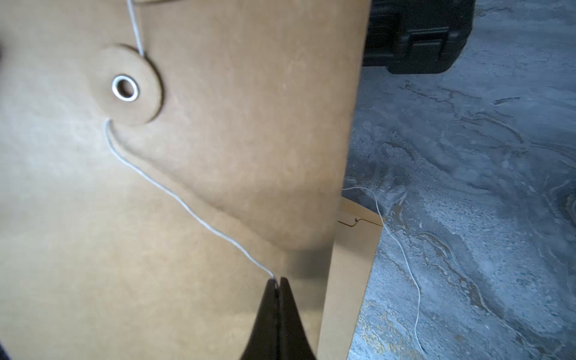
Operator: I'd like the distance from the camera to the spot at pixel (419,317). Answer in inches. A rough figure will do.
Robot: ~9 inches
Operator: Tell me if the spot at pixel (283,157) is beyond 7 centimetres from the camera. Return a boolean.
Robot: True
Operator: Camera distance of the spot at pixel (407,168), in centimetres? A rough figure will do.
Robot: ~26 centimetres
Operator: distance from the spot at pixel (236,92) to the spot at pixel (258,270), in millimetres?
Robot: ~78 millimetres
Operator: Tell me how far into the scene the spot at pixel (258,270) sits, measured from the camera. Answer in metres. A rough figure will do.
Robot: ~0.10 metres
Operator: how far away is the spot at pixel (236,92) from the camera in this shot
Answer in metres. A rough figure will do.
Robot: ~0.08 metres
